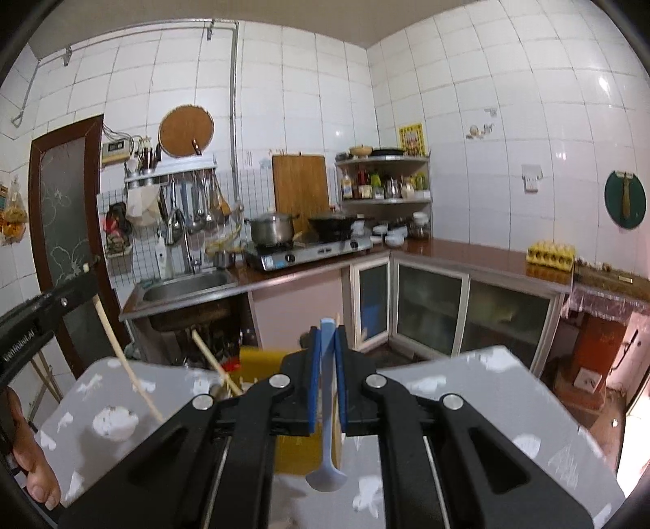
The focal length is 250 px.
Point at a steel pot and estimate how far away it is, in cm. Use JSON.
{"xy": [271, 228], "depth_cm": 129.9}
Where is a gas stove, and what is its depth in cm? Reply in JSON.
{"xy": [267, 259], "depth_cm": 119.2}
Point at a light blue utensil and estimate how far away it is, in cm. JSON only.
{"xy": [326, 478], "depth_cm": 12.2}
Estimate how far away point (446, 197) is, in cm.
169.9
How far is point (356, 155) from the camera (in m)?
1.758
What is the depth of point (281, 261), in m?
1.222
